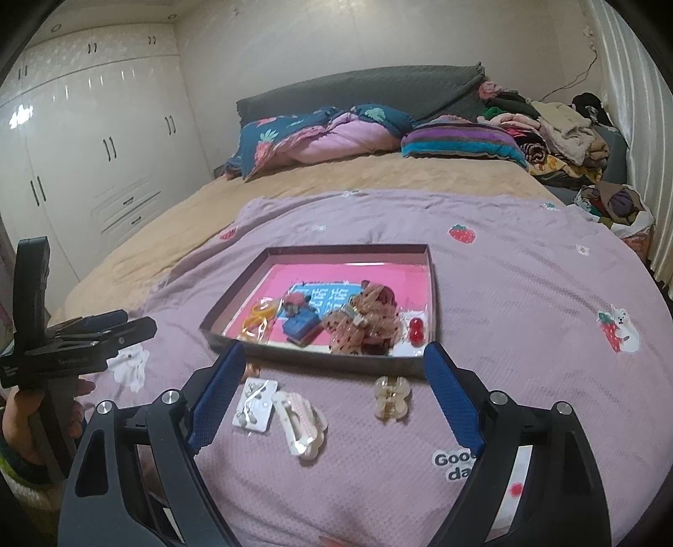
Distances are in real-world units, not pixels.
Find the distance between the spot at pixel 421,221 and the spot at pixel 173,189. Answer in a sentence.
My estimate is 259.8 centimeters.
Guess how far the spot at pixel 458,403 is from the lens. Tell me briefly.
About 7.8 centimeters.
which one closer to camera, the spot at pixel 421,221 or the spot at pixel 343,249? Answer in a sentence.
The spot at pixel 343,249 is in front.
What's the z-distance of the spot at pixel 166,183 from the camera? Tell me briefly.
About 208.7 centimeters from the camera.
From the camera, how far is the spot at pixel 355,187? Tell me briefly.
Estimated at 83.5 centimeters.
